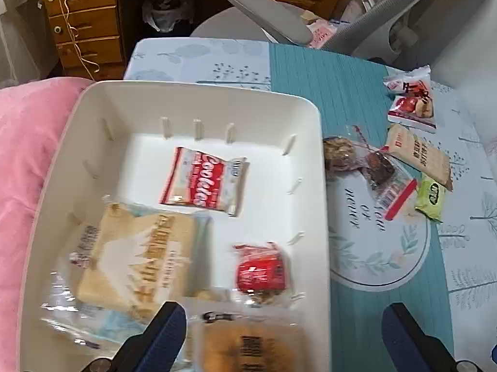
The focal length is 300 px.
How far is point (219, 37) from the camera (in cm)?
68.1
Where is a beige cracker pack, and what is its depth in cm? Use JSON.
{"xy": [136, 259], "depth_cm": 23.6}
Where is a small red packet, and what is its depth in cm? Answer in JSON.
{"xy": [259, 270], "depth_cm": 27.2}
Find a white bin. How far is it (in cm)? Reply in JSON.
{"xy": [320, 239], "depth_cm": 24.6}
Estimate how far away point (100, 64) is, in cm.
99.5
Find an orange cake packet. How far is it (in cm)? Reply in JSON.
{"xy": [248, 369], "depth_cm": 19.9}
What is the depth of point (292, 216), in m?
0.33
